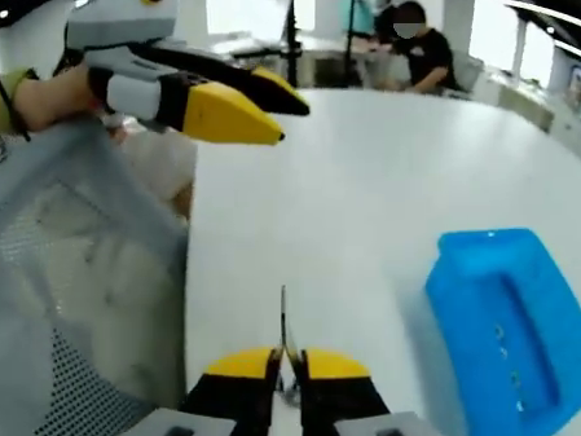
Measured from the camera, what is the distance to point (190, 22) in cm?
306.6

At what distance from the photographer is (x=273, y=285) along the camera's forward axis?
0.219 m

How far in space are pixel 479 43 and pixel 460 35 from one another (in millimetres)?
944

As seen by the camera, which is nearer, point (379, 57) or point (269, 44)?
point (269, 44)

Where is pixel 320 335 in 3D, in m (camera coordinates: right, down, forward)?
(0.022, 0.085, 0.185)

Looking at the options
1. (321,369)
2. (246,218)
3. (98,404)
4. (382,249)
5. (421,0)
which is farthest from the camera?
(421,0)

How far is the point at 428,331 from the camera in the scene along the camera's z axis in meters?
0.182

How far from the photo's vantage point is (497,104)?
2271 mm

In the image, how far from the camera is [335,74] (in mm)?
2323

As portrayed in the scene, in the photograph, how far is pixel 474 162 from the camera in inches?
15.98

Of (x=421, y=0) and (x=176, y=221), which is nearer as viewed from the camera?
(x=176, y=221)

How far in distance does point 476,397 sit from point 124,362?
0.242 metres

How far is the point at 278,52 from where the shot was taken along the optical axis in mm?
694

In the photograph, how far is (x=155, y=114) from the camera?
0.121 metres

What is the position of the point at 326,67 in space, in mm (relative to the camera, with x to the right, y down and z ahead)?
(356, -1444, 2353)

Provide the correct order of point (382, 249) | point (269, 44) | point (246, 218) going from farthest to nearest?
point (269, 44) > point (246, 218) > point (382, 249)

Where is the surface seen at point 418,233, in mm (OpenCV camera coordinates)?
(135, 17, 267)

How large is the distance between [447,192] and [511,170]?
0.236 meters

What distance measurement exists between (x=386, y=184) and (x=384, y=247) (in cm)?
11.5

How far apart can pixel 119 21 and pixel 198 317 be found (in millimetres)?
212

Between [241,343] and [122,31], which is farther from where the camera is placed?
[241,343]

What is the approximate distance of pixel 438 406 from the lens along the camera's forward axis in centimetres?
13.5

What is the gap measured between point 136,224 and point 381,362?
0.225 meters
